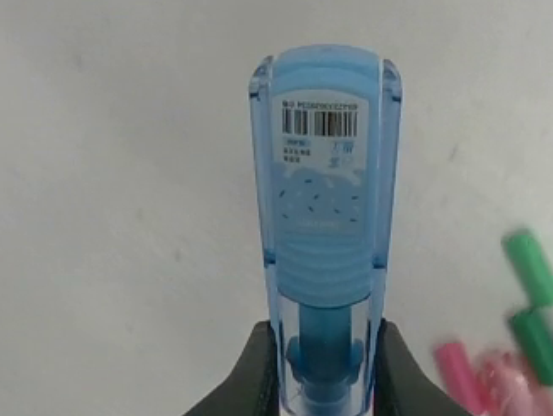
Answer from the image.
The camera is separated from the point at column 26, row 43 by 32.8 cm.
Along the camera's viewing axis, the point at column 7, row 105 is 32.7 cm out.
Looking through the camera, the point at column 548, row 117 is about 28.6 cm away.
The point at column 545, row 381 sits 27.5 cm from the camera.
